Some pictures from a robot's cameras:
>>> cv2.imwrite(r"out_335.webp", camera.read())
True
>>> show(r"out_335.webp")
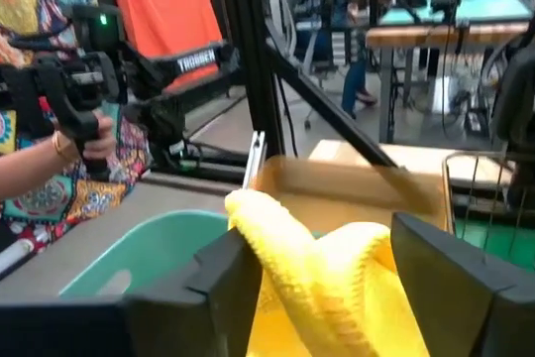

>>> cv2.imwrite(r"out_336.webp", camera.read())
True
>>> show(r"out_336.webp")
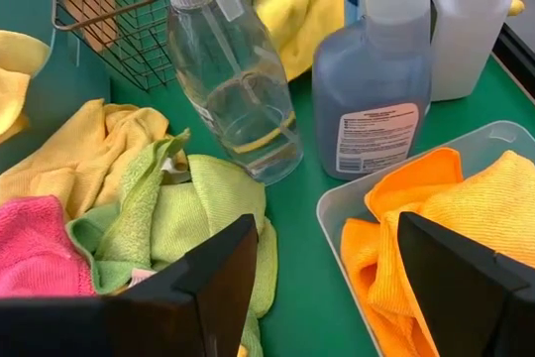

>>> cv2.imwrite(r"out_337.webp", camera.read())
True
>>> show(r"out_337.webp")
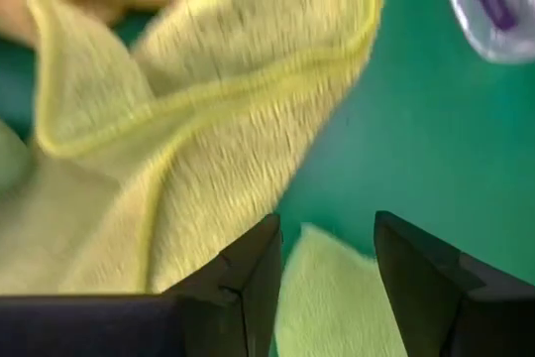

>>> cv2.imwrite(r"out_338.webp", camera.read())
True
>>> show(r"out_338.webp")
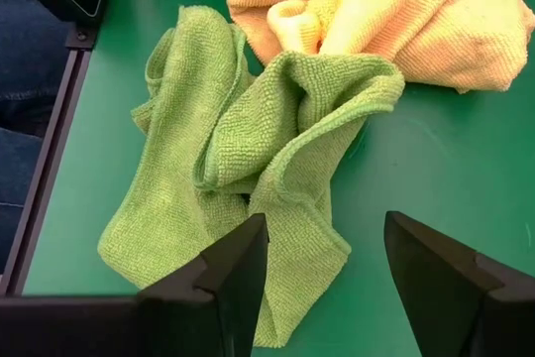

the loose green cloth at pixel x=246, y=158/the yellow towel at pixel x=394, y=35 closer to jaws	loose green cloth
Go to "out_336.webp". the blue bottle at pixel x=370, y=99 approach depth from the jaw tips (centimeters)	14
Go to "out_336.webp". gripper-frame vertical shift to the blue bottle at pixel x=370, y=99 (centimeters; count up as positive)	+3
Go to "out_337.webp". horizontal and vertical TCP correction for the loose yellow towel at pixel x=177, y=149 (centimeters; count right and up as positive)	-5, +2
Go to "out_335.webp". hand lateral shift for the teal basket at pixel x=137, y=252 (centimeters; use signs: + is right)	-16
